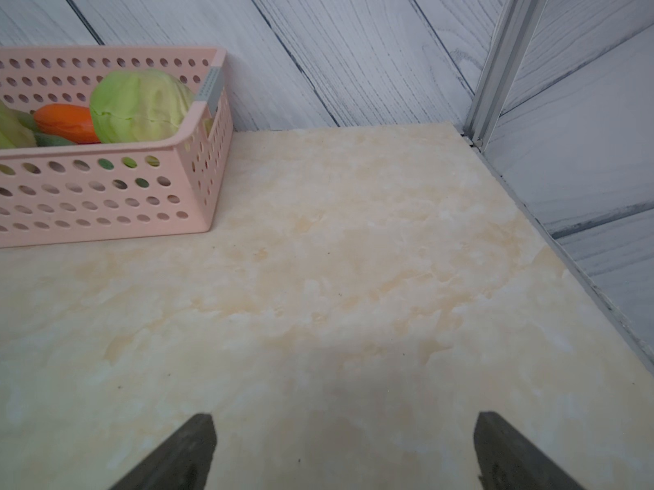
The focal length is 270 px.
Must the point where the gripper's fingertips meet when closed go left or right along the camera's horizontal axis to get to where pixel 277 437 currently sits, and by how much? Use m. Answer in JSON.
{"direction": "left", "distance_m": 0.034}

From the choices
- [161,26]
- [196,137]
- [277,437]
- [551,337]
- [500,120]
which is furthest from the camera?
[500,120]

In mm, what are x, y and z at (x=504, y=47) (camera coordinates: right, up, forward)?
(217, 224, 335)

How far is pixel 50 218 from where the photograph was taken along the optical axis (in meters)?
0.217

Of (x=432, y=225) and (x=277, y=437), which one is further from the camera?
(x=432, y=225)

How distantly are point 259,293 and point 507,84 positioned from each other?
392mm

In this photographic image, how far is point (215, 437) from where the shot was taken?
3.71 inches

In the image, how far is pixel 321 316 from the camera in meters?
0.198

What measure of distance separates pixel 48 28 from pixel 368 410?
0.453 m

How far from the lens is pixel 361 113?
15.13 inches

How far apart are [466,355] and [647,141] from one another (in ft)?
0.796

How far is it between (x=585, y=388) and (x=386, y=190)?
0.216 metres

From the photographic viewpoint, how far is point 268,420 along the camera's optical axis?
156 millimetres

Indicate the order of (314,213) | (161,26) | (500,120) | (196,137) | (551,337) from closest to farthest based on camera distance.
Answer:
(551,337) < (196,137) < (314,213) < (161,26) < (500,120)

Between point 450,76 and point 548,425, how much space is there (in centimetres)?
36.9

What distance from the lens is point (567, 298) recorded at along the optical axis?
0.206 metres

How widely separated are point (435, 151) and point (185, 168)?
0.926 ft

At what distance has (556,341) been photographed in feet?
0.598

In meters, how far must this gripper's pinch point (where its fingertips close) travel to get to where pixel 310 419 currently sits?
0.076

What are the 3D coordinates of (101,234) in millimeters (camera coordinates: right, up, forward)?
(-181, 7, 235)

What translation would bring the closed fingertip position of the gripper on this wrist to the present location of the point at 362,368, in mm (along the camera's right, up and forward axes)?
(17, -19, 82)

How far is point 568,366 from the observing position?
0.171m

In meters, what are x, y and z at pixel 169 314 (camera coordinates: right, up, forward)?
(-0.111, -0.047, 0.201)

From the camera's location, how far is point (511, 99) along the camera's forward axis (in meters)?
0.358

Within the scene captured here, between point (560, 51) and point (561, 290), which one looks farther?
point (560, 51)

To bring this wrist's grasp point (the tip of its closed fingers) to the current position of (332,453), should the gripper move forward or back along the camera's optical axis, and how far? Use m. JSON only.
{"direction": "forward", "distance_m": 0.052}

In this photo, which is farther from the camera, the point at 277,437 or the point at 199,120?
the point at 199,120
